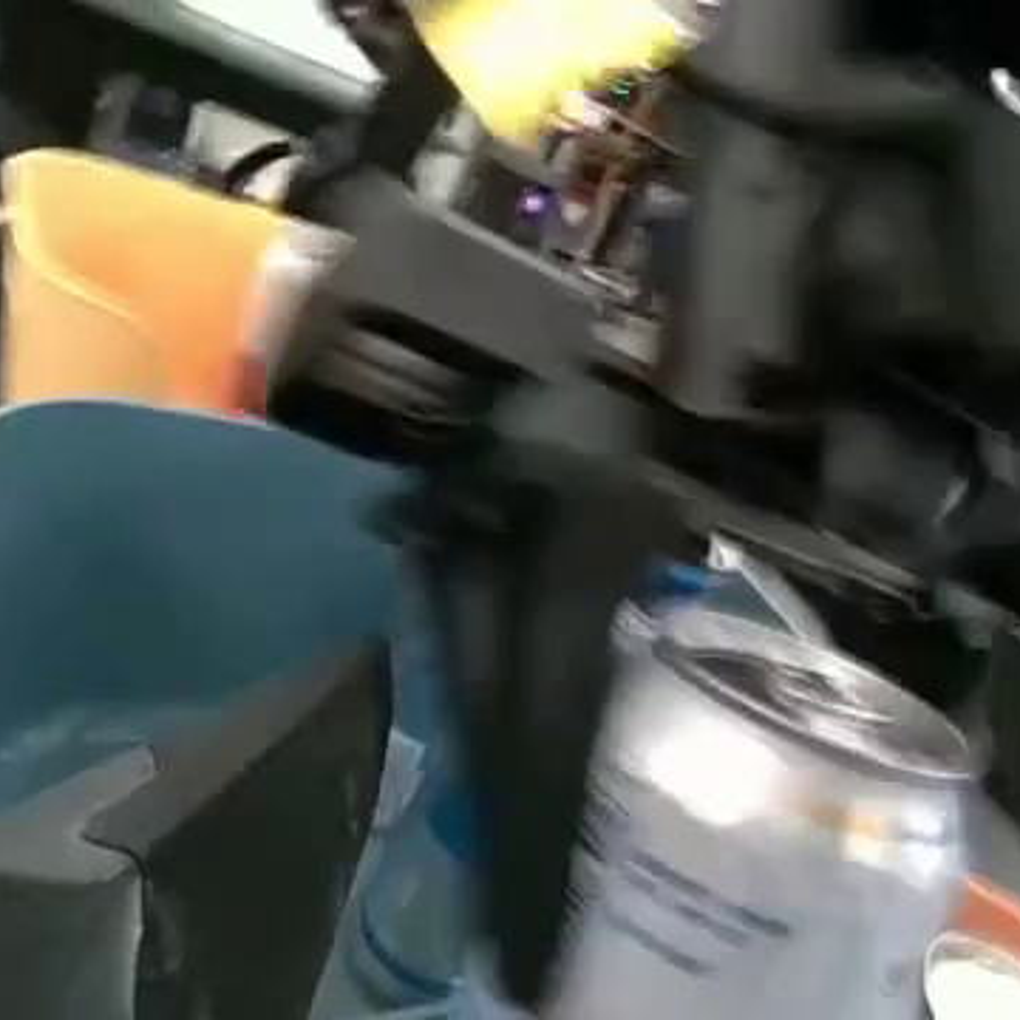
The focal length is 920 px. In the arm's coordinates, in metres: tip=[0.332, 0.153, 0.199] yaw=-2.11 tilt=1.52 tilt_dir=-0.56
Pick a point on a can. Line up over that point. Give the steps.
Can: pixel (783, 774)
Going straight down, the gripper lands at: (557, 910)
Error right in the image ~ 0.021 m
Error up in the image ~ 0.004 m
Image right, in the arm's axes = (cos(yaw), sin(yaw)) = (cos(-2.11), sin(-2.11)) = (-0.513, -0.858)
Image up, in the arm's axes = (-sin(yaw), cos(yaw)) = (0.858, -0.513)
Move = error right * image right + error up * image up = 0.021 * (-0.513, -0.858) + 0.004 * (0.858, -0.513) = (-0.007, -0.020) m
Goal = tip + move = (0.332, 0.153) + (-0.007, -0.020) = (0.325, 0.133) m
Length of the move = sqrt((-0.007)**2 + (-0.020)**2) = 0.021 m
Lined up before moving (within 0.02 m)? 0.021 >= 0.02, so no
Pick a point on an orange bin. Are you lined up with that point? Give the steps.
Orange bin: pixel (134, 250)
Going straight down, the gripper lands at: (557, 910)
Error right in the image ~ -0.223 m
Error up in the image ~ 0.375 m
Image right, in the arm's axes = (cos(yaw), sin(yaw)) = (cos(-2.11), sin(-2.11)) = (-0.513, -0.858)
Image up, in the arm's axes = (-sin(yaw), cos(yaw)) = (0.858, -0.513)
Move = error right * image right + error up * image up = -0.223 * (-0.513, -0.858) + 0.375 * (0.858, -0.513) = (0.436, -0.001) m
Goal = tip + move = (0.332, 0.153) + (0.436, -0.001) = (0.768, 0.152) m
Length of the move = sqrt(0.436**2 + (-0.001)**2) = 0.436 m
Lined up (within 0.02 m)? 0.436 >= 0.02, so no
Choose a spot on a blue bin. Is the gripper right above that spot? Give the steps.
Blue bin: pixel (160, 565)
Going straight down, the gripper lands at: (557, 910)
Error right in the image ~ -0.115 m
Error up in the image ~ 0.176 m
Image right, in the arm's axes = (cos(yaw), sin(yaw)) = (cos(-2.11), sin(-2.11)) = (-0.513, -0.858)
Image up, in the arm's axes = (-sin(yaw), cos(yaw)) = (0.858, -0.513)
Move = error right * image right + error up * image up = -0.115 * (-0.513, -0.858) + 0.176 * (0.858, -0.513) = (0.210, 0.008) m
Goal = tip + move = (0.332, 0.153) + (0.210, 0.008) = (0.542, 0.161) m
Length of the move = sqrt(0.210**2 + 0.008**2) = 0.210 m
Lined up (within 0.02 m)? 0.210 >= 0.02, so no
